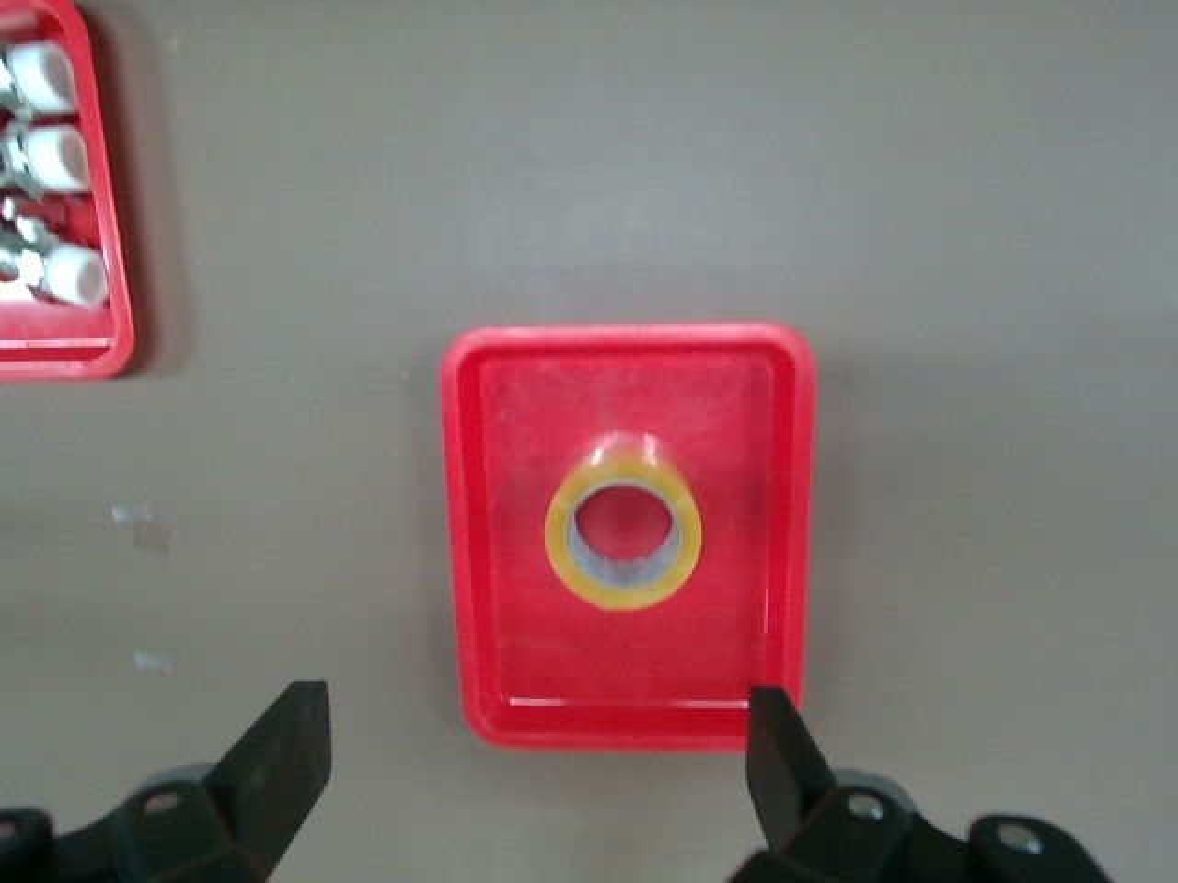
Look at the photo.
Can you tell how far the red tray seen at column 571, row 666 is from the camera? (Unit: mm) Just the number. 581
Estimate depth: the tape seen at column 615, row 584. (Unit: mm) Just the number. 516
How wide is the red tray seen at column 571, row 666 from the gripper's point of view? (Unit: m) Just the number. 0.262
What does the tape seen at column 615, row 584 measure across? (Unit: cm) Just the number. 11.2
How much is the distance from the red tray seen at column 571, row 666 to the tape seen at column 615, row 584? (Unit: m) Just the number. 0.109
